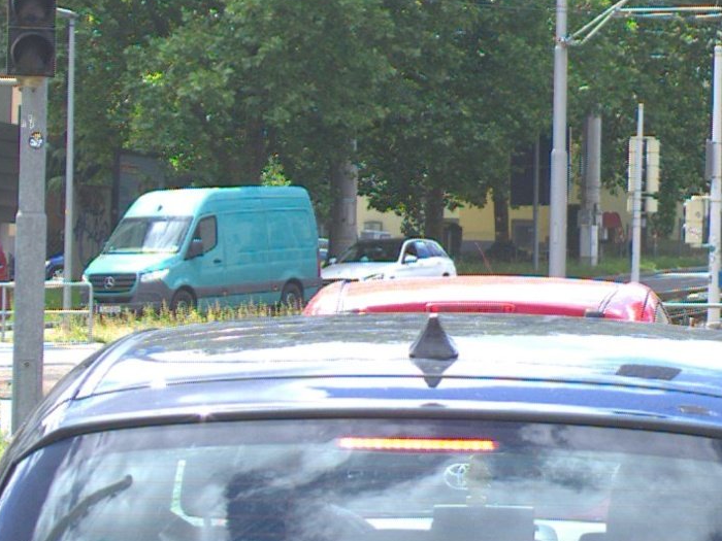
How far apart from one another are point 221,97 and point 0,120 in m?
10.1

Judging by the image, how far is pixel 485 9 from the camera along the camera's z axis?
2909 inches

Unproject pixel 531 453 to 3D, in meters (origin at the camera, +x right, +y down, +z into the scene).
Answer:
(0.22, 0.24, 4.61)

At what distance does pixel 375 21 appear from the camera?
7115 cm

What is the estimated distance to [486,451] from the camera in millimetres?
4565

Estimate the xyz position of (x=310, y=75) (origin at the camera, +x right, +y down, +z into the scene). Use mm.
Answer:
(-1003, -3907, 71487)

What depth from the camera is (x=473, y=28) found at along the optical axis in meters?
74.8

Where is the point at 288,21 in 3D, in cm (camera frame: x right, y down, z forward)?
(-145, -496, 7069)

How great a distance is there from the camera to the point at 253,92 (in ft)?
230

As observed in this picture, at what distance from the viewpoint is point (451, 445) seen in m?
4.75

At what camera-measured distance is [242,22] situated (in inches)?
3070

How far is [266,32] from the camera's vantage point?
71967 mm

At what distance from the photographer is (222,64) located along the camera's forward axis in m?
71.1

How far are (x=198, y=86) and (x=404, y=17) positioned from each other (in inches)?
175
